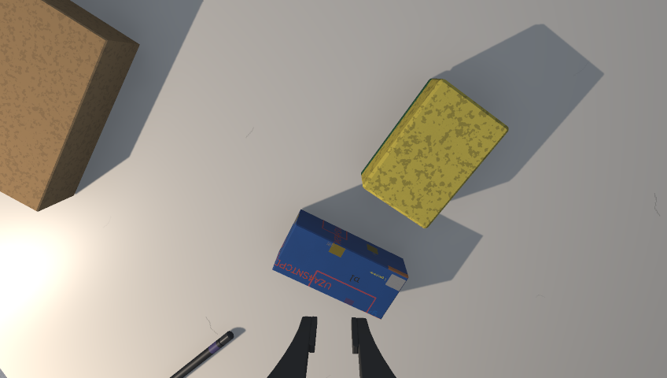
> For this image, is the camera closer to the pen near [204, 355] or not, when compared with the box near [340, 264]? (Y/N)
N.
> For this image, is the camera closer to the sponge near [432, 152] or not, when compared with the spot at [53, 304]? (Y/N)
Y.
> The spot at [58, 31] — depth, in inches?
8.8 inches.
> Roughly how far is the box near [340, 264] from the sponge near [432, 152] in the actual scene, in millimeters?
106 millimeters.
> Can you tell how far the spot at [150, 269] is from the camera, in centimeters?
31.5 centimeters.
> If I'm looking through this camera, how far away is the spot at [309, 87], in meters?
0.264 meters.
